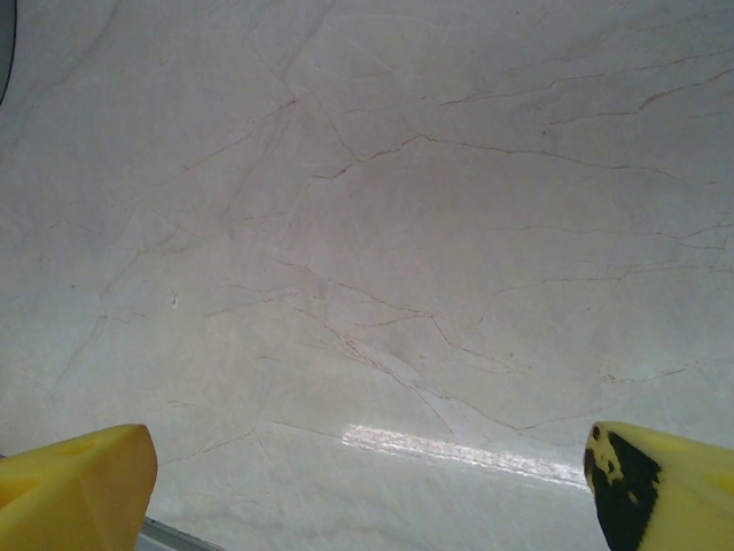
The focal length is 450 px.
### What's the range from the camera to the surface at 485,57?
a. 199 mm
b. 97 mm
a.

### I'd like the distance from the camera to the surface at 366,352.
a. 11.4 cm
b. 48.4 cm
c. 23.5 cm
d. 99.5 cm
c.

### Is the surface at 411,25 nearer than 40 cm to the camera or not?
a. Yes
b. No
a.

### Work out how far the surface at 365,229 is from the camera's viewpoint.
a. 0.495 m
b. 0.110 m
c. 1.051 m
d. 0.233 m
d.

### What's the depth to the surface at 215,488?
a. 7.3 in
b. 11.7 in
b.

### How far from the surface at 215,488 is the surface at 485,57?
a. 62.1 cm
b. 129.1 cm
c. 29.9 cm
c.

